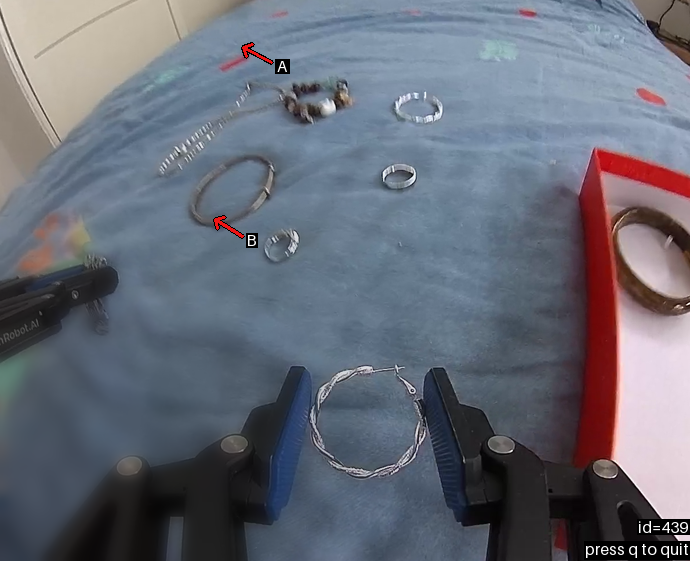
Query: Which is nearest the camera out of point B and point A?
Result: point B
